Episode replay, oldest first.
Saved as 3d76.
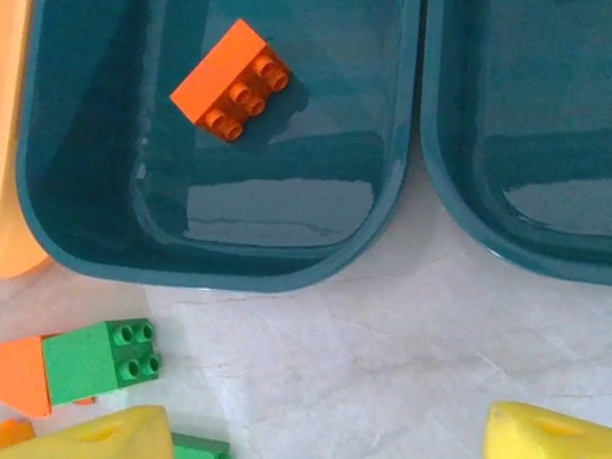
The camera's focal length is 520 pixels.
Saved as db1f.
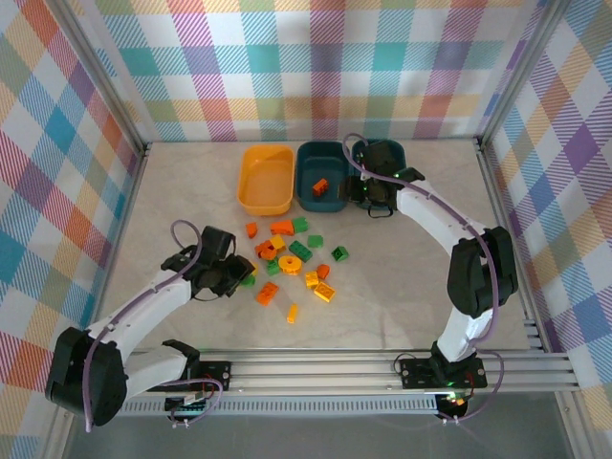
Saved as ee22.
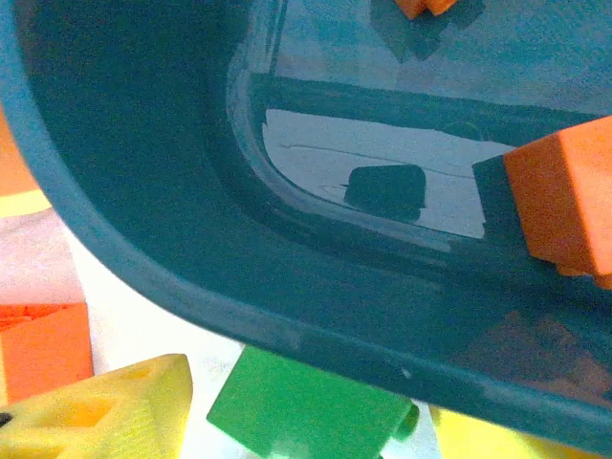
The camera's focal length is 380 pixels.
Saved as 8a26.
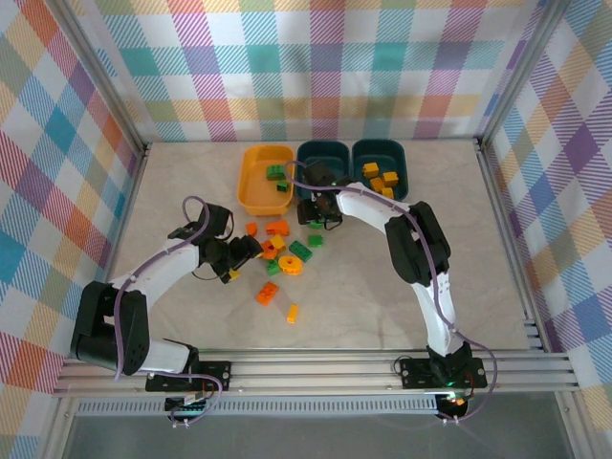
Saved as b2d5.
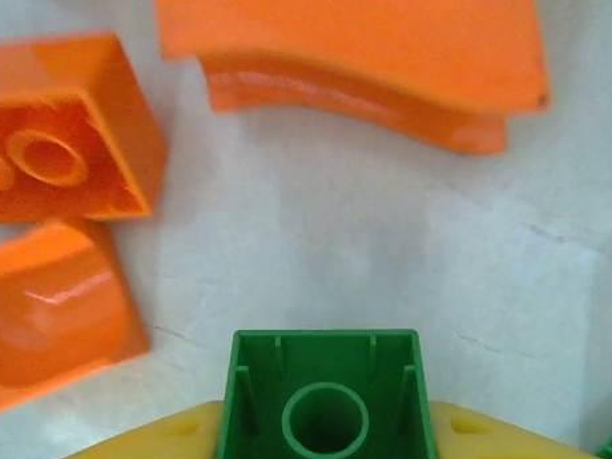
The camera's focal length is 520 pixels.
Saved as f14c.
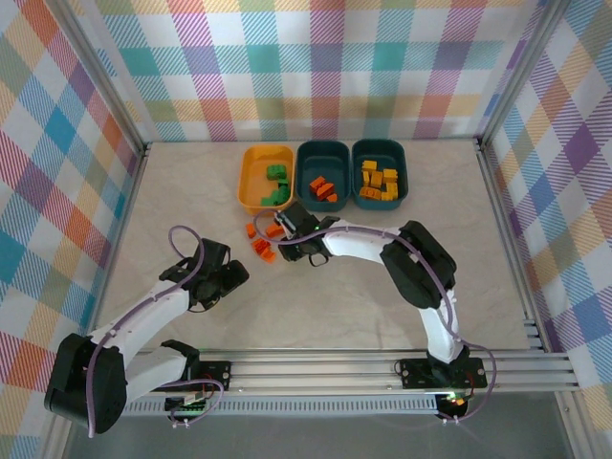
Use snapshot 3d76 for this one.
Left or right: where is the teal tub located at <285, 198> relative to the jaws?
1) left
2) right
1
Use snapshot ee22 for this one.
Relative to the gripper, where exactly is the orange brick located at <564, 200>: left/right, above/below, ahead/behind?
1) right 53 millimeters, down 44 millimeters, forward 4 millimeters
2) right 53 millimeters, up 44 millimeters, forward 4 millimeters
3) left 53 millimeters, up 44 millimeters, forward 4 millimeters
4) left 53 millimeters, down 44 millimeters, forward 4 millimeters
2
